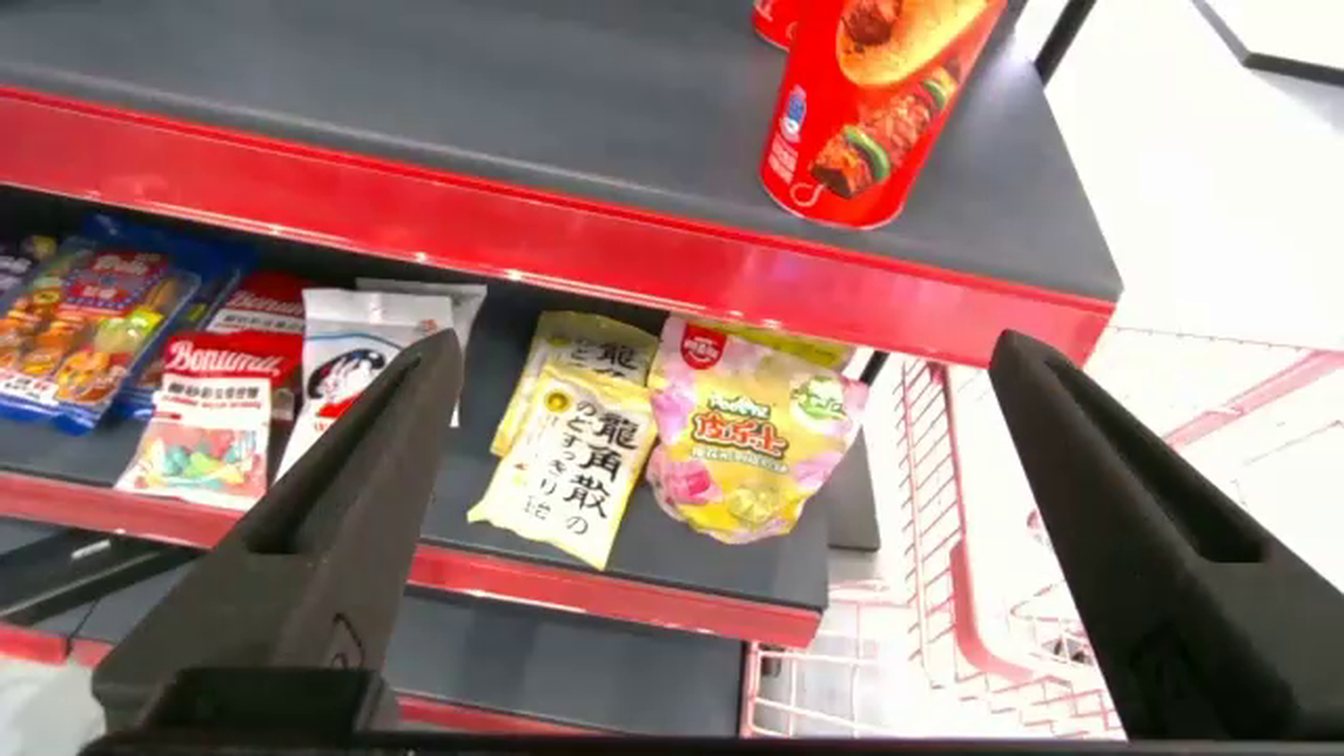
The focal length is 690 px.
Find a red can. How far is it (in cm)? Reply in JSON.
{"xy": [885, 53], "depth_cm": 22.8}
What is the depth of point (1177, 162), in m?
2.381
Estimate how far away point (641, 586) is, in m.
0.621
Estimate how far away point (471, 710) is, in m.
0.908
